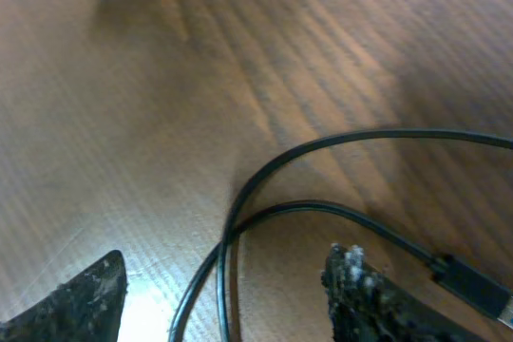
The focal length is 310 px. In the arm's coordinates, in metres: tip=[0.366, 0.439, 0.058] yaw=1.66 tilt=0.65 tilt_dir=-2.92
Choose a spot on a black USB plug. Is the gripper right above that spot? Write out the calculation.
Black USB plug: at (470, 285)
Spot straight below the gripper: (232, 265)
Gap right in the picture ≈ 0.108 m
Gap up in the picture ≈ -0.007 m
Picture right, in the arm's axes = (cos(yaw), sin(yaw)) = (cos(1.66), sin(1.66)) = (-0.089, 0.996)
Picture up, in the arm's axes = (-sin(yaw), cos(yaw)) = (-0.996, -0.089)
Move = gap right × picture right + gap up × picture up = 0.108 × (-0.089, 0.996) + (-0.007) × (-0.996, -0.089) = (-0.003, 0.108) m
Goal = tip + move = (0.366, 0.439) + (-0.003, 0.108) = (0.363, 0.547) m
Length of the move = √((-0.003)² + 0.108²) = 0.108 m
Lined up (within 0.02 m)? 0.108 ≥ 0.02, so no
